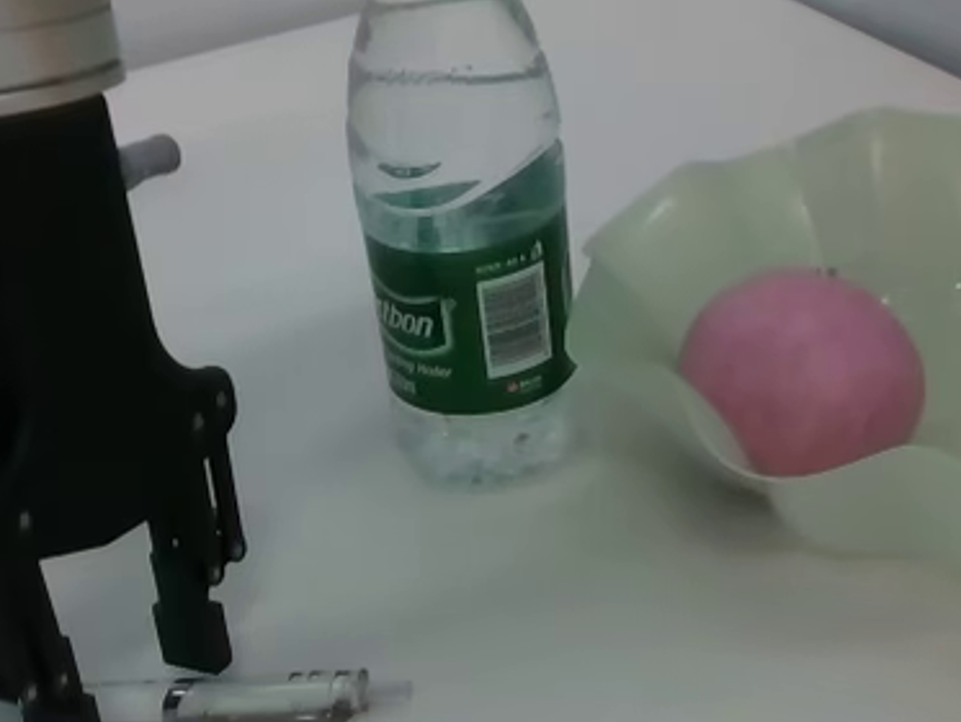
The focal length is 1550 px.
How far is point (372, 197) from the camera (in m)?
0.431
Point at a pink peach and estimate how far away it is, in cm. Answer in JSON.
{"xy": [802, 375], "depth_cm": 41.5}
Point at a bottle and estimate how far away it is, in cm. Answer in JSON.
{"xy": [454, 228], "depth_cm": 42.5}
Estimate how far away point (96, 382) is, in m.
0.343
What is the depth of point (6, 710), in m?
0.417
